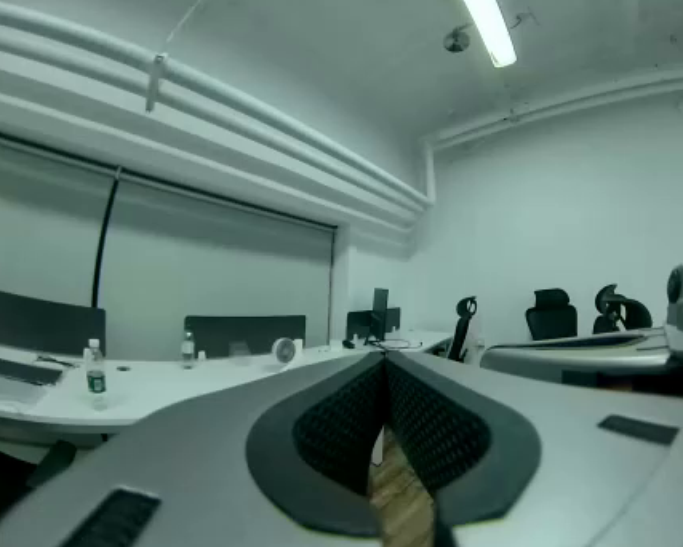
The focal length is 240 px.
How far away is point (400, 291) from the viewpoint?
2.680m

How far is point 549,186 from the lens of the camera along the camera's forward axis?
5.583ft

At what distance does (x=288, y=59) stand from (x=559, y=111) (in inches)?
96.18

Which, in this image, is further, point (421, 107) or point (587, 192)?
point (421, 107)

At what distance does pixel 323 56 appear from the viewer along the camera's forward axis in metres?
1.709

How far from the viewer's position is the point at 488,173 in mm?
2157

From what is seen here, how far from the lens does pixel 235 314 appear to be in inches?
65.79

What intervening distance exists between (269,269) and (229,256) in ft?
1.047

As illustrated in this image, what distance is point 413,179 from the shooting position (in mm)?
2746

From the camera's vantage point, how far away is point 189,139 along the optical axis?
3.965 feet

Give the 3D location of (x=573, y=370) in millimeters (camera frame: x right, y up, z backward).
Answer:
(97, -47, -75)

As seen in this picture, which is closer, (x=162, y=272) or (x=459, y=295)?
(x=162, y=272)

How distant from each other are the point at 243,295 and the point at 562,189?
114.18 inches

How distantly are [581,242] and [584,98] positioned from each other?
1.326m

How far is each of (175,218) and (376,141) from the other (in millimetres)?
1985

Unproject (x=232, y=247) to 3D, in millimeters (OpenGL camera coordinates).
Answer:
(-769, 170, -1662)

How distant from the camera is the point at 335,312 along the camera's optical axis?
2187 millimetres

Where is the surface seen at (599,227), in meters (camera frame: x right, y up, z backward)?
(2.246, 0.317, -1.396)

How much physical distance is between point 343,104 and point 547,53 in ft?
6.773

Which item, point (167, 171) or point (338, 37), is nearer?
point (167, 171)

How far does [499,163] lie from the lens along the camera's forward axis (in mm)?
2067
